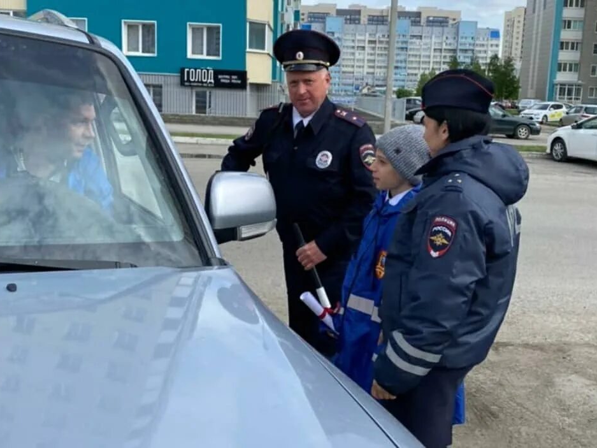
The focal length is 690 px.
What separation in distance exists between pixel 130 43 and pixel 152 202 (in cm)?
3235

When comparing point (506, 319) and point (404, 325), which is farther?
point (506, 319)

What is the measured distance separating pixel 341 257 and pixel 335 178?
40 cm

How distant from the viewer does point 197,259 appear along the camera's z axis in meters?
2.10

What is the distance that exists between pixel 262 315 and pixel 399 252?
2.19 ft

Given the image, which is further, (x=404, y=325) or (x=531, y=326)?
(x=531, y=326)

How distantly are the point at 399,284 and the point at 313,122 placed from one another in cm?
129

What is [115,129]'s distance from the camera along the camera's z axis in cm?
232

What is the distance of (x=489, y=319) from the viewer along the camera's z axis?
2.31 m

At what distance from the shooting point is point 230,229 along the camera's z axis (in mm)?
2395

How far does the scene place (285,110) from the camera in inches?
141

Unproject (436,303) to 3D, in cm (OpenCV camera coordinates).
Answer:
(43, 25, 212)

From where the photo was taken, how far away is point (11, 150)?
6.71 feet

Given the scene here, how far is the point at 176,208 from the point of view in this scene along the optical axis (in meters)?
2.22

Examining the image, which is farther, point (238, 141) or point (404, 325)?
point (238, 141)

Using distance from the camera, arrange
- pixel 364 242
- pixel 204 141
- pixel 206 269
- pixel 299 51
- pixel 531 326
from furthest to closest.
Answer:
pixel 204 141, pixel 531 326, pixel 299 51, pixel 364 242, pixel 206 269

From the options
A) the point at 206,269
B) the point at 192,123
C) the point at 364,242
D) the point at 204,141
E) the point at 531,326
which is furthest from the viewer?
the point at 192,123

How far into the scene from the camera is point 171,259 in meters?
2.06

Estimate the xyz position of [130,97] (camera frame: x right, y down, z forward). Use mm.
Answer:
(-568, -428, 2334)

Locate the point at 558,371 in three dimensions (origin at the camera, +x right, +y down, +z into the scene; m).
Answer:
(1.72, 0.98, 4.54)

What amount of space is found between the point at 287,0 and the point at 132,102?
48538mm

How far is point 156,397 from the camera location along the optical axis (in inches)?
51.2

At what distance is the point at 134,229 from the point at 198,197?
0.29 meters
